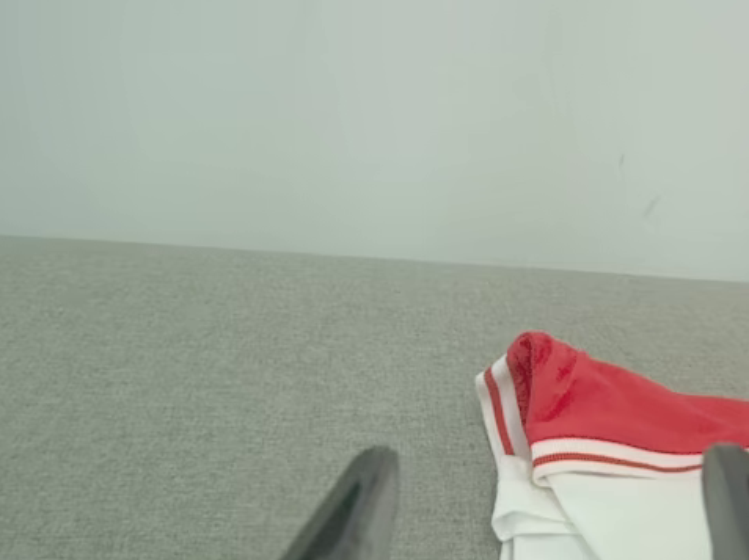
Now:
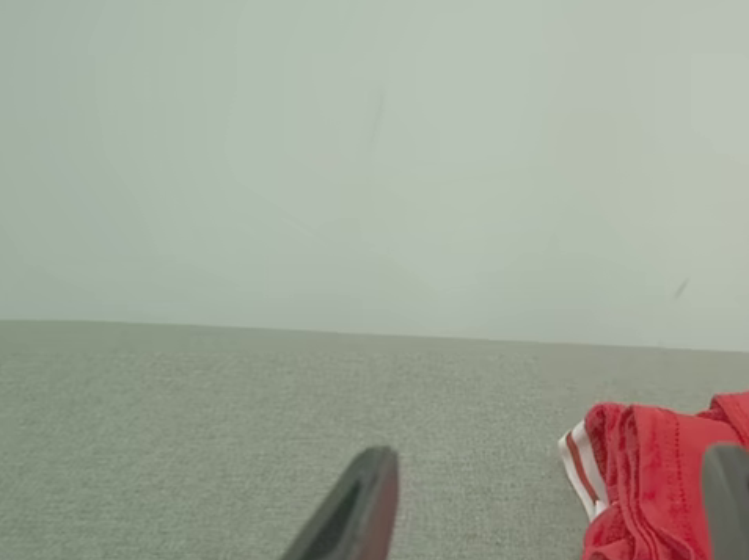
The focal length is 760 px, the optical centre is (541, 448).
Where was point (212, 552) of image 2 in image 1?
[107, 536]
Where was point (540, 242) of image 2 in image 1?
[498, 149]
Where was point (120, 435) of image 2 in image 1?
out of view
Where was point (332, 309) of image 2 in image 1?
[261, 221]
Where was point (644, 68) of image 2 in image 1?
out of view
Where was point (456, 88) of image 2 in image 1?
out of view
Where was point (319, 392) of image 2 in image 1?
[242, 327]
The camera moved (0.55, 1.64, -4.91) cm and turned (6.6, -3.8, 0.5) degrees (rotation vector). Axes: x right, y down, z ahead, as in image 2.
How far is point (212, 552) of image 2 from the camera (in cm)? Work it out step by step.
In image 1: (107, 536)
Lens distortion: small
With the camera's turn undone = (107, 536) rotated by (-6.6, 3.8, -0.5) degrees = (165, 625)
Disparity in y = 625 - 552 = 73 px
Pixels from centre = 625 - 448 = 177 px
Depth = (focal length · move down - pixels from centre · move ahead) / disparity = (760 · 1.64 - 177 · (-4.91)) / 73 = (1246.4 - (-869.07)) / 73 = 2115.47 / 73 = 29.0 cm
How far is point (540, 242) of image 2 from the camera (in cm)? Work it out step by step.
In image 1: (498, 149)
Lens distortion: small
With the camera's turn undone = (498, 149) rotated by (-6.6, 3.8, -0.5) degrees = (547, 247)
Disparity in x = 547 - 540 = 7 px, too small to triangulate
Estimated depth ≈ 66.9 cm
